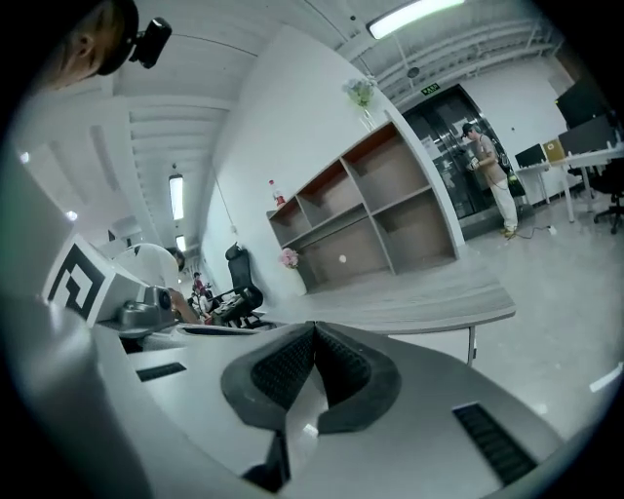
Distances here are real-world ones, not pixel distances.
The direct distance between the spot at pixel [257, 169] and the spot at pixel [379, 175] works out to 96 centimetres.
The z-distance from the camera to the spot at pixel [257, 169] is 107 centimetres.
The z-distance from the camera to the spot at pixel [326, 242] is 90 centimetres.
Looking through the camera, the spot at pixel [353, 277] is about 80 centimetres away.
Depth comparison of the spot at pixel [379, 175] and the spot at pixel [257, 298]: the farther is the spot at pixel [257, 298].
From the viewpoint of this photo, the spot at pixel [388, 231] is 64 centimetres away.
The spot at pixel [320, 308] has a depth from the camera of 59 centimetres.
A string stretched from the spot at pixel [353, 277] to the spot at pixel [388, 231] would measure 31 centimetres.
